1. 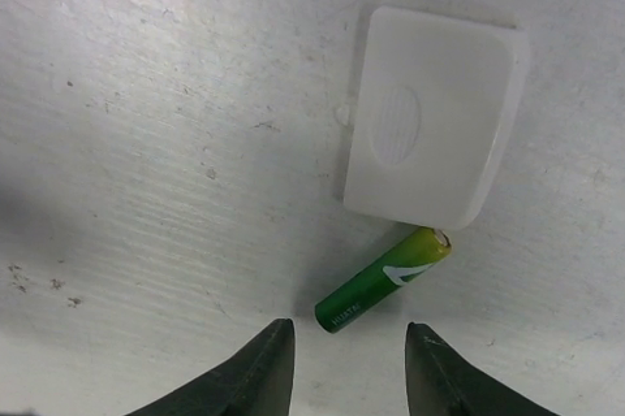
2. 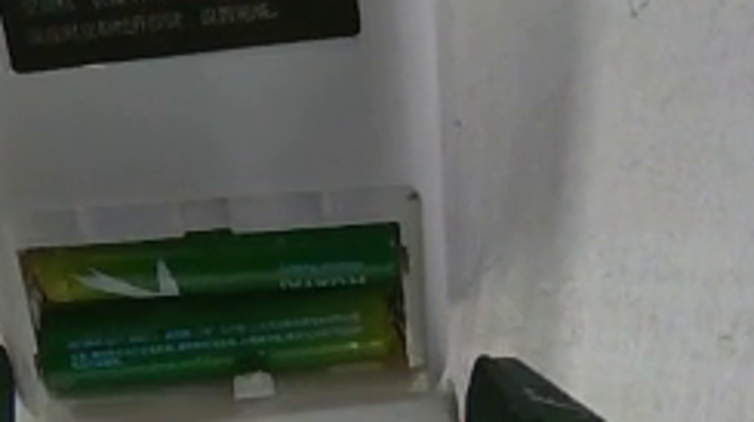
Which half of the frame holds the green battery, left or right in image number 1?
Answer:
Right
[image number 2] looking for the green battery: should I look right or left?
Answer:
Left
